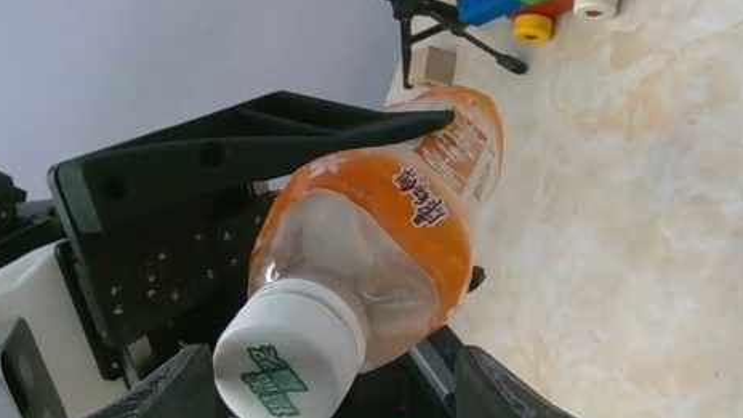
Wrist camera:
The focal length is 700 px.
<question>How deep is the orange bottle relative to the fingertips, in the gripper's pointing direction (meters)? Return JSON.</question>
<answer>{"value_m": 0.030}</answer>
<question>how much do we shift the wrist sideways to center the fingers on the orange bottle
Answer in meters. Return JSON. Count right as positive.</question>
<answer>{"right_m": 0.006}</answer>
